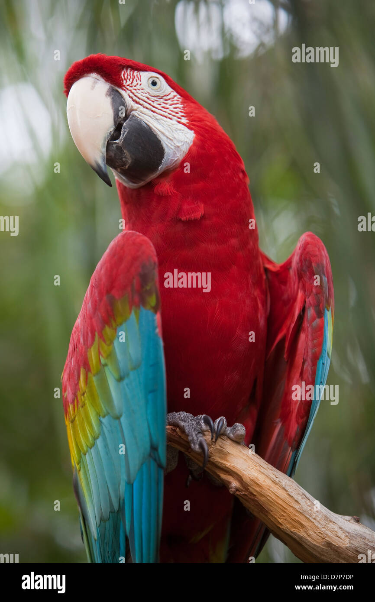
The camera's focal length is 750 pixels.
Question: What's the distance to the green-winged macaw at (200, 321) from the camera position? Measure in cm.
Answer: I'd say 66 cm.

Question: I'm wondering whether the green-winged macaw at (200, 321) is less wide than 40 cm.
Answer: yes

